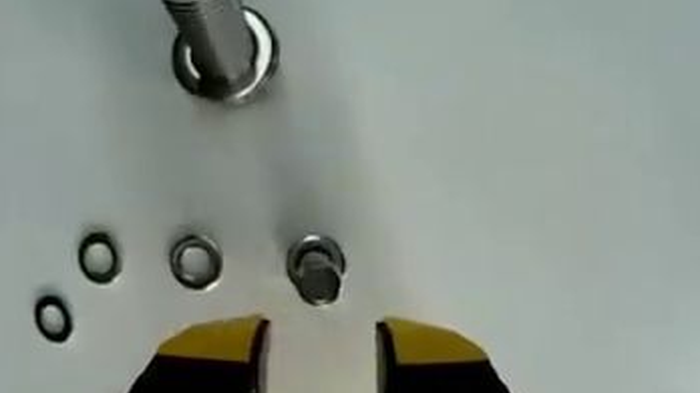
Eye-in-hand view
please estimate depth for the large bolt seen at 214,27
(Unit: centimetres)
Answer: 10.4 centimetres
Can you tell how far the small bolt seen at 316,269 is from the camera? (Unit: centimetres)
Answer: 13.7 centimetres
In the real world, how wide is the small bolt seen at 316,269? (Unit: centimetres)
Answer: 1.9 centimetres
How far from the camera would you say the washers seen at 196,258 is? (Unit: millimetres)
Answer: 139 millimetres
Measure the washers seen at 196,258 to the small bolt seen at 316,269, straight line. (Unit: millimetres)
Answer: 41 millimetres
